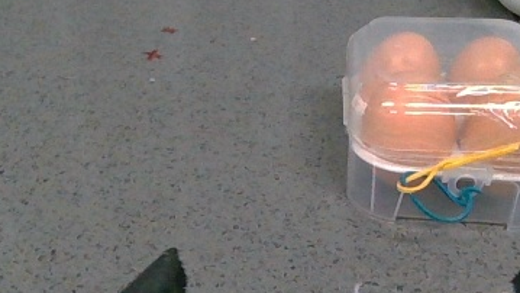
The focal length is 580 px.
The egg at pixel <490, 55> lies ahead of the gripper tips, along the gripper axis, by 19.5 cm.
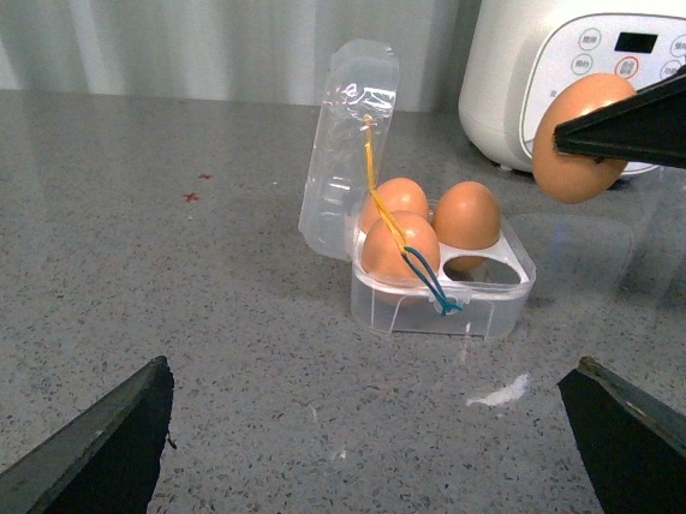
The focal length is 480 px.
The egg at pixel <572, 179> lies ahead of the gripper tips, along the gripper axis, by 12.8 cm.
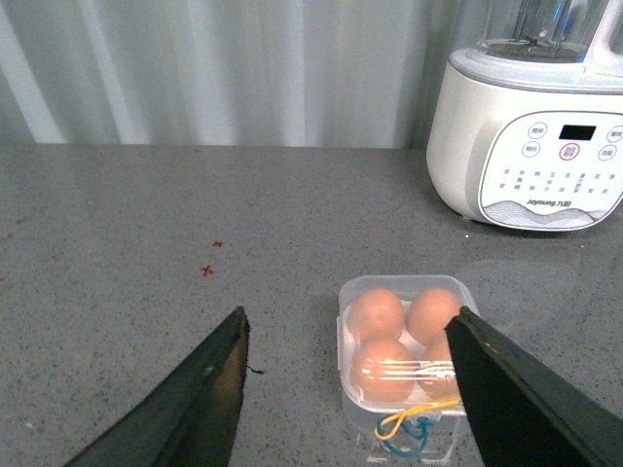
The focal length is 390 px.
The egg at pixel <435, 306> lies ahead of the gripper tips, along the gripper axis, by 14.1 cm.
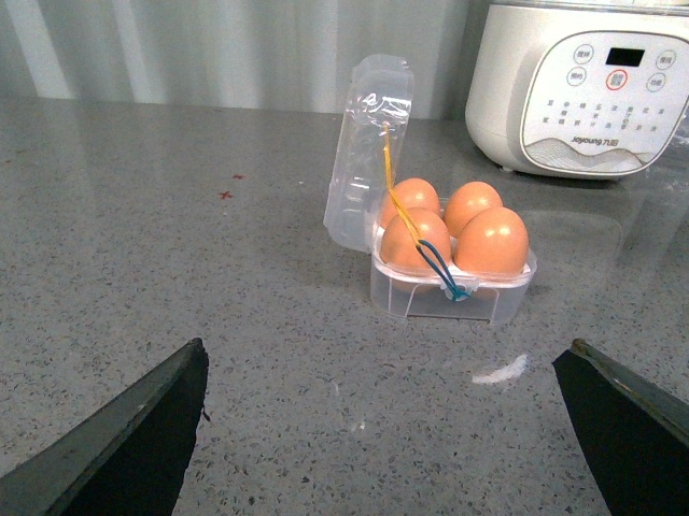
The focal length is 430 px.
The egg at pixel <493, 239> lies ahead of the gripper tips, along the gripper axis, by 14.0 cm.
